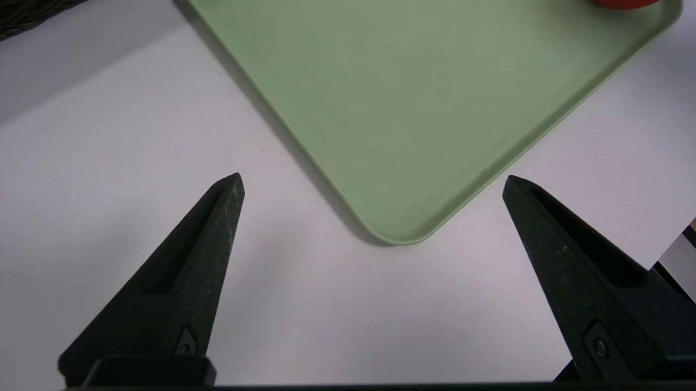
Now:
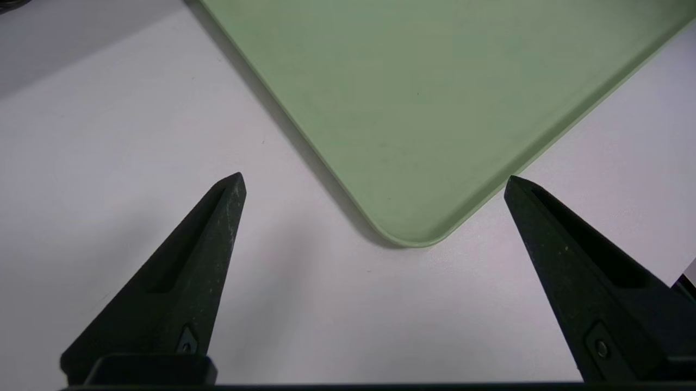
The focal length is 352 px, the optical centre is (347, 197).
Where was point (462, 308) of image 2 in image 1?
[447, 303]
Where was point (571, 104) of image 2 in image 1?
[550, 107]
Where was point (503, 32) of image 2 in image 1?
[485, 38]
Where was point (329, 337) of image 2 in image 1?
[320, 333]
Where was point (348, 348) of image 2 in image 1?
[338, 343]
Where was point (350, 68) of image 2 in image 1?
[339, 75]
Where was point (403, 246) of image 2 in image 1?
[391, 244]
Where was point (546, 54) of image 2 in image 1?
[527, 59]
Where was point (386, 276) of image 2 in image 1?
[375, 273]
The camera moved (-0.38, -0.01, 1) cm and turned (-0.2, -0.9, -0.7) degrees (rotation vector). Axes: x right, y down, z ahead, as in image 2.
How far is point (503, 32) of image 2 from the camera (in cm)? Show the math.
In image 1: (485, 38)
Lens distortion: small
Corrected for the turn = (485, 38) rotated by (0.2, 0.9, 0.7) degrees = (494, 37)
Shift in x = 494 − 503 = -9 px, too small to triangulate
Depth by eye ≈ 27.4 cm
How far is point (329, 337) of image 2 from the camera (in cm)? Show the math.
In image 1: (320, 333)
Lens distortion: small
Corrected for the turn = (320, 333) rotated by (0.2, 0.9, 0.7) degrees = (324, 331)
Shift in y = 331 − 337 = -6 px, too small to triangulate
Depth by eye ≈ 21.0 cm
